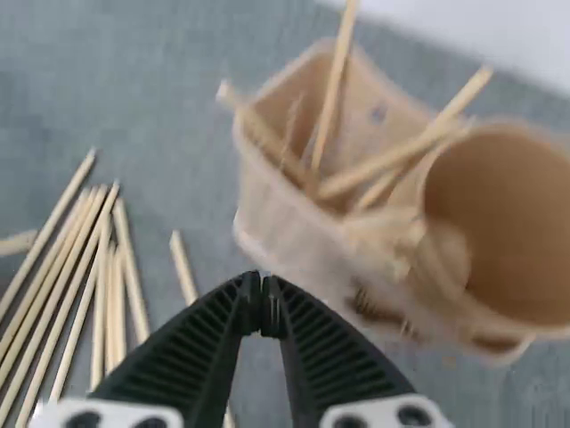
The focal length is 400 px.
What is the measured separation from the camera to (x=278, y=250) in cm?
26.6

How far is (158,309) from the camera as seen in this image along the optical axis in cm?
28.6

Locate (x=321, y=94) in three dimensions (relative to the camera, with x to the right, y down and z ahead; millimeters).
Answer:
(14, -64, 215)

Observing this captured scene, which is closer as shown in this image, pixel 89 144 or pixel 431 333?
pixel 431 333

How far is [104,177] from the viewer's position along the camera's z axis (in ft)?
1.004

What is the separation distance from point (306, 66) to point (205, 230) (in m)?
0.164

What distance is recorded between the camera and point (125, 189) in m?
0.306

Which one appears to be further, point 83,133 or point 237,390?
point 83,133

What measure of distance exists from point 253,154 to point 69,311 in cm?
19.9

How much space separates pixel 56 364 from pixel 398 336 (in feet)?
0.727

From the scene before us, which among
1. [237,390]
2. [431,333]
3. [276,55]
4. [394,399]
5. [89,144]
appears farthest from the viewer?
[276,55]

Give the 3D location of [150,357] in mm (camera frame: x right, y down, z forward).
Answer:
(-32, 31, 89)

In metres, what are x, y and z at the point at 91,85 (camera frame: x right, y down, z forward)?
(-0.164, -0.104, 0.326)

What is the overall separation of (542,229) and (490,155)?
4.0 cm

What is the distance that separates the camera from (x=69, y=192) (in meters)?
0.298

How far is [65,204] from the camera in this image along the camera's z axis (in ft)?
0.967

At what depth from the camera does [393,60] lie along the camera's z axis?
0.389m

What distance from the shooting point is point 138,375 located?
83 millimetres

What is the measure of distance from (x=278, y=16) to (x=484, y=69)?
8.32 inches

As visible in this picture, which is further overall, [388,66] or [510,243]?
[388,66]

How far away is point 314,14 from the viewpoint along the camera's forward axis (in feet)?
1.279

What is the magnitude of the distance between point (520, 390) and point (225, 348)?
309 millimetres

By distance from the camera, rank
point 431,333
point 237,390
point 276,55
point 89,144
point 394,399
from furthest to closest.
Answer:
1. point 276,55
2. point 89,144
3. point 237,390
4. point 431,333
5. point 394,399
